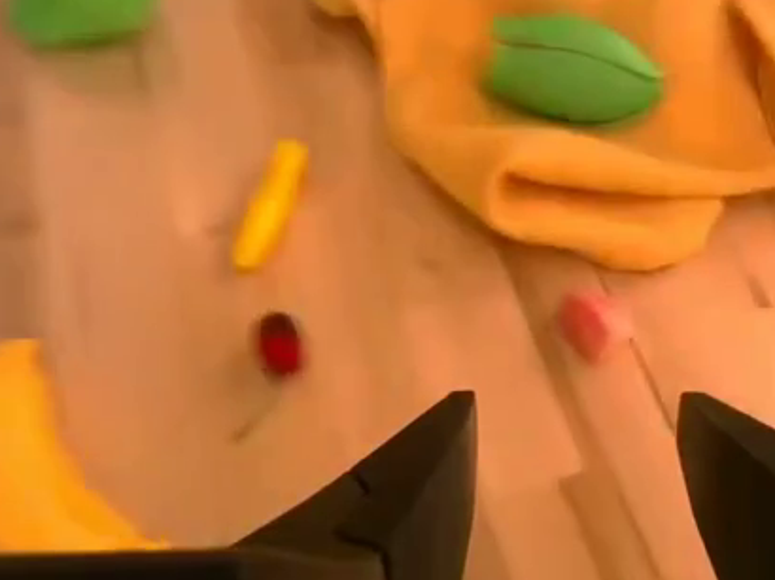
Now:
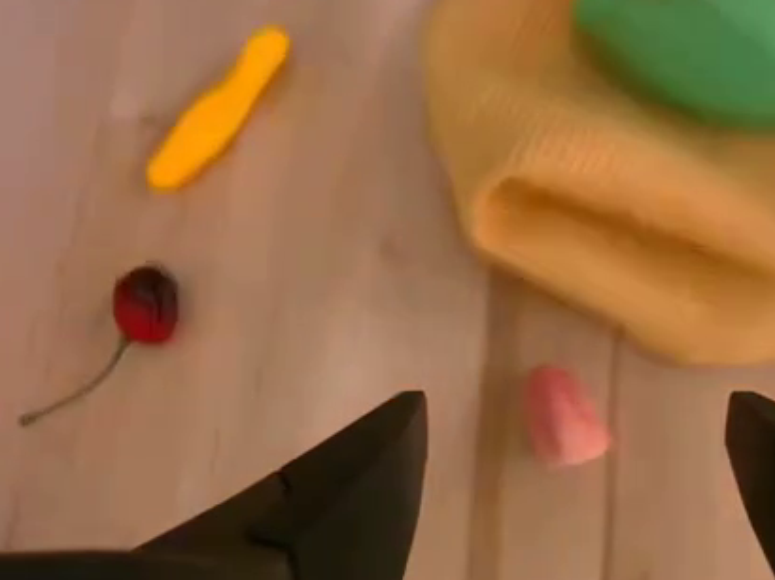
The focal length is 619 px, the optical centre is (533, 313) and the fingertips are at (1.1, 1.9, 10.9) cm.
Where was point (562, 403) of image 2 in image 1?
[586, 317]
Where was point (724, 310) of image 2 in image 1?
[656, 230]
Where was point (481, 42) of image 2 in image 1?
[438, 109]
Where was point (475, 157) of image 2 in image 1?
[472, 176]
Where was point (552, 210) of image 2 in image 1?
[531, 196]
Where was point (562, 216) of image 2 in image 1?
[538, 198]
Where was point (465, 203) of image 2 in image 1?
[479, 208]
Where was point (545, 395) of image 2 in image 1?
[574, 316]
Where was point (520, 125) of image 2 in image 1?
[496, 144]
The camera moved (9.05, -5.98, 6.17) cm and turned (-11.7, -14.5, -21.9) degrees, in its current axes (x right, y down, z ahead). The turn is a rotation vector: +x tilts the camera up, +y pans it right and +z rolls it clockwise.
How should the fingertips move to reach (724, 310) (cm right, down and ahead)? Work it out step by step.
Same point in image 1: (656, 230)
Lens distortion: small
Without the rotation = (656, 230) rotated by (11.7, 14.5, 21.9) degrees = (890, 177)
Parallax in x = 890 - 724 = 166 px
Pixels from centre = 890 - 533 = 357 px
Depth = (focal length * move right - pixels from centre * move ahead) / parallax = (619 * 9.05 - 357 * 6.17) / 166 = (5601.95 - 2202.69) / 166 = 3399.26 / 166 = 20.5 cm
Right of the camera = (x - centre x) * depth / focal length = (724 - 533) * 20.5 / 619 = 6.3 cm
Down from the camera = (y - centre y) * depth / focal length = (310 - 313) * 20.5 / 619 = -0.1 cm
Offset = (right, down, depth) - fingertips = (6.3, -0.1, 20.5) - (1.1, 1.9, 10.9) = (5.2, -2.0, 9.6) cm
If I closed now, would that point be between the fingertips? no
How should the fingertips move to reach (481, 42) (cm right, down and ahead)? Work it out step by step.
Same point in image 1: (438, 109)
Lens distortion: small
Without the rotation = (438, 109) rotated by (11.7, 14.5, 21.9) degrees = (709, -36)
Parallax in x = 709 - 481 = 228 px
Pixels from centre = 709 - 533 = 176 px
Depth = (focal length * move right - pixels from centre * move ahead) / parallax = (619 * 9.05 - 176 * 6.17) / 228 = (5601.95 - 1085.92) / 228 = 4516.03 / 228 = 19.8 cm
Right of the camera = (x - centre x) * depth / focal length = (481 - 533) * 19.8 / 619 = -1.7 cm
Down from the camera = (y - centre y) * depth / focal length = (42 - 313) * 19.8 / 619 = -8.7 cm
Offset = (right, down, depth) - fingertips = (-1.7, -8.7, 19.8) - (1.1, 1.9, 10.9) = (-2.8, -10.6, 8.9) cm
If I closed now, would that point be between the fingertips? no
